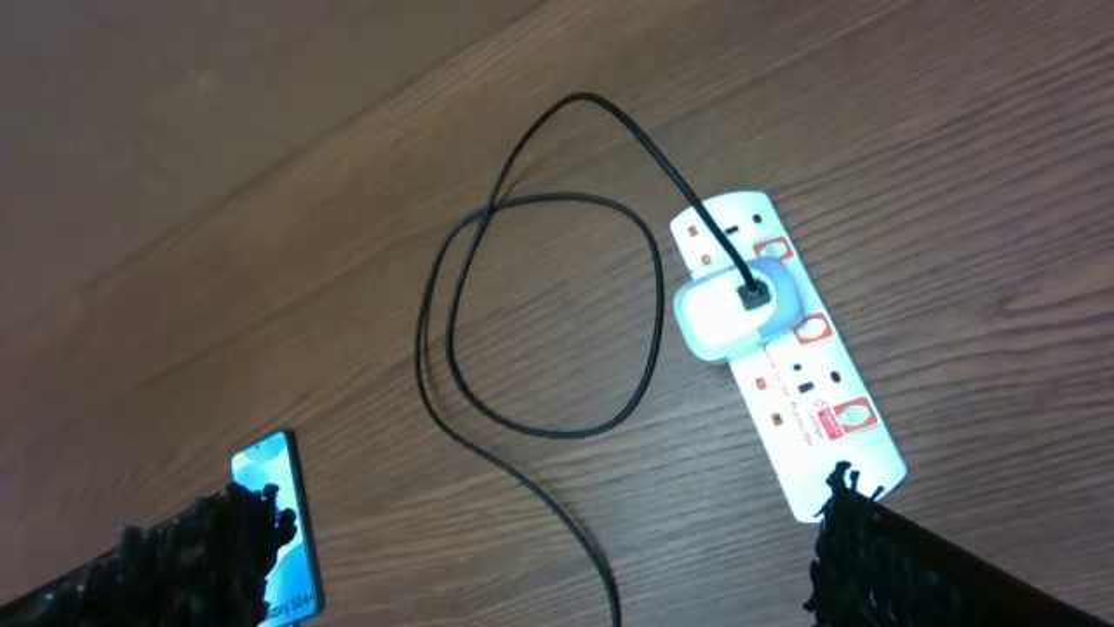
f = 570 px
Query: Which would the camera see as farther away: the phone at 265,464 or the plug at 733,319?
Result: phone
